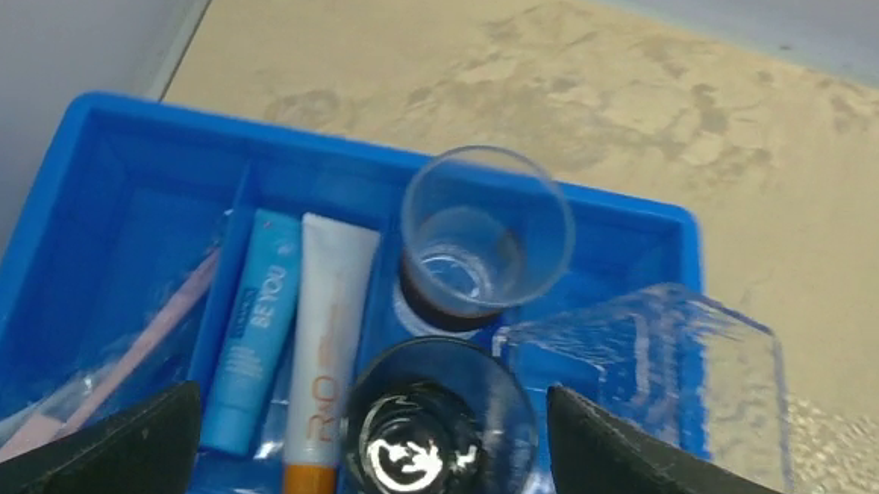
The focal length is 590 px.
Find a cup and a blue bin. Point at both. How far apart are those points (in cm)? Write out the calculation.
Cup: pixel (440, 420), depth ≈ 29.6 cm
Blue bin: pixel (140, 185), depth ≈ 37.3 cm
Difference in the image plane ≈ 22.8 cm
Depth difference = 37.3 - 29.6 = 7.7 cm
Distance = sqrt(difference in the image plane^2 + depth difference^2) = sqrt(22.8^2 + 7.7^2) = 24.1 cm
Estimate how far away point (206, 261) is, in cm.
35.5
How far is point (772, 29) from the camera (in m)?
0.509
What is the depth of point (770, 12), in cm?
50.1
